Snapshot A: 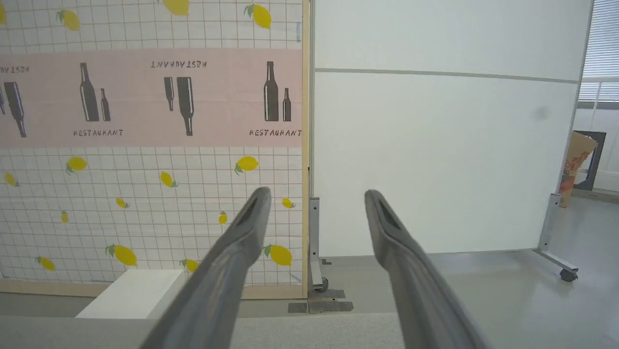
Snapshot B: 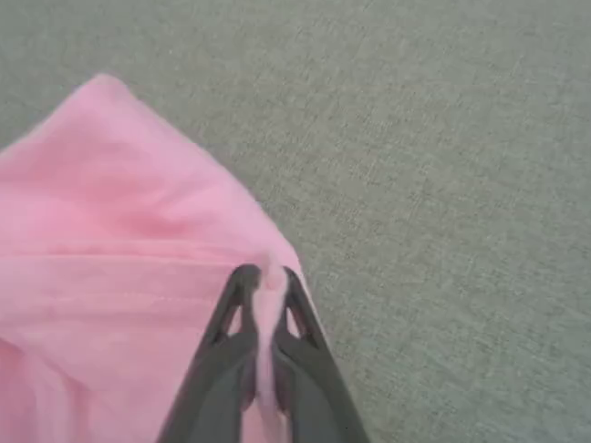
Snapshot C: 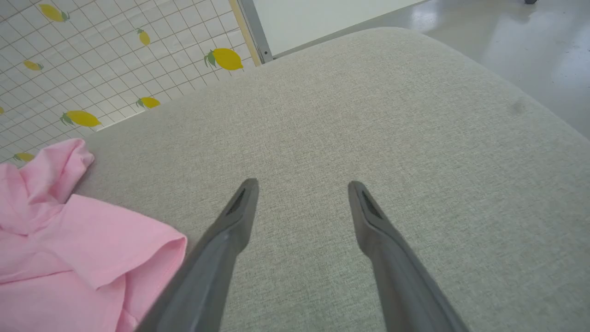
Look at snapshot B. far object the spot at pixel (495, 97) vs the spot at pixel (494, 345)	The spot at pixel (495, 97).
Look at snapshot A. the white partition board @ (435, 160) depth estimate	100 cm.
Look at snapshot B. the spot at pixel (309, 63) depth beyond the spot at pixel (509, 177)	3 cm.
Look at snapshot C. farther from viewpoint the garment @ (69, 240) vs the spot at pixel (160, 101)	The spot at pixel (160, 101).
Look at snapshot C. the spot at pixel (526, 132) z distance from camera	19 cm.
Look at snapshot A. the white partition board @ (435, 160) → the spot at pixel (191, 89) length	96 cm.
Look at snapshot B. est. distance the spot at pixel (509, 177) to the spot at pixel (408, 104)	5 cm.
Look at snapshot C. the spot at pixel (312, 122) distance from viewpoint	24 cm.
